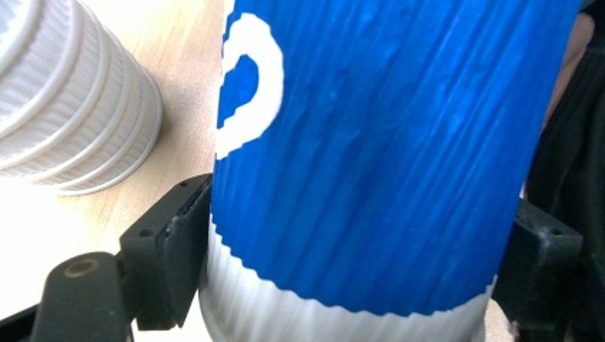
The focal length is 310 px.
- camera range to the point at (39, 221): 15 cm
- the point at (77, 71) or the point at (193, 26) nearer camera: the point at (77, 71)
- farthest of the point at (120, 131) and the point at (154, 146): the point at (154, 146)
- the point at (114, 203) distance to camera: 15 cm
- camera-to-point at (123, 164) distance: 14 cm
- point-to-point distance the point at (193, 26)–the point at (154, 146): 7 cm
